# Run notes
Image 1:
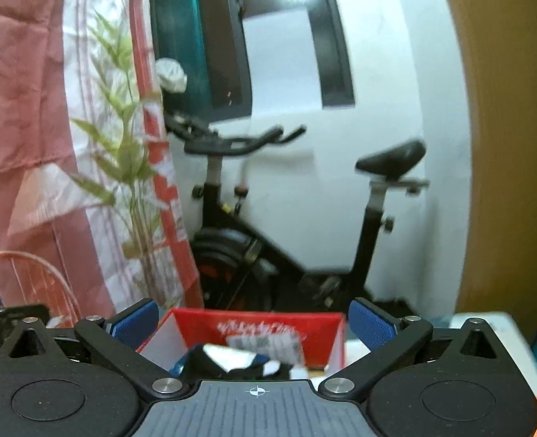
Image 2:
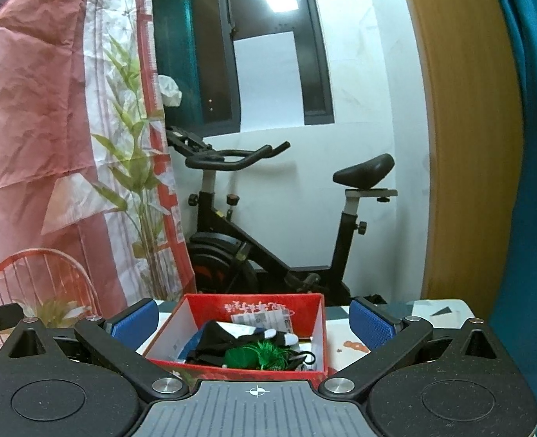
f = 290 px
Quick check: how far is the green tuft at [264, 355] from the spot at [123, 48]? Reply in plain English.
About 980 mm.
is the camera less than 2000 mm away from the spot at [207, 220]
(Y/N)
Y.
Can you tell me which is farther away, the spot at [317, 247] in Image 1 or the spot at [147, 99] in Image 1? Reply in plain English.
Farther: the spot at [317, 247] in Image 1
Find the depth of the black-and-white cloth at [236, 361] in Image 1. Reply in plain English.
About 416 mm.
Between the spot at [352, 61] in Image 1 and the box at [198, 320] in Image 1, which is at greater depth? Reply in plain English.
The more distant is the spot at [352, 61] in Image 1.
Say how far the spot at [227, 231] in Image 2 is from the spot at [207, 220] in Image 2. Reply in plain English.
~98 mm
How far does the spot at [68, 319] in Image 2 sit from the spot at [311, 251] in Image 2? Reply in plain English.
I'd say 1137 mm.
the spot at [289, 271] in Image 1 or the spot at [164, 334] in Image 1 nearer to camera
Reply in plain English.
The spot at [164, 334] in Image 1 is the nearer one.
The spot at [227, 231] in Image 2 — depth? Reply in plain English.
Estimated at 1223 mm.
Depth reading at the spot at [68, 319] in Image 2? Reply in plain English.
Approximately 567 mm.
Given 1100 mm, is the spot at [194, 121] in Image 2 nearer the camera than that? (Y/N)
N.
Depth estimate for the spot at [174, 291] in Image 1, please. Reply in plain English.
Roughly 929 mm.
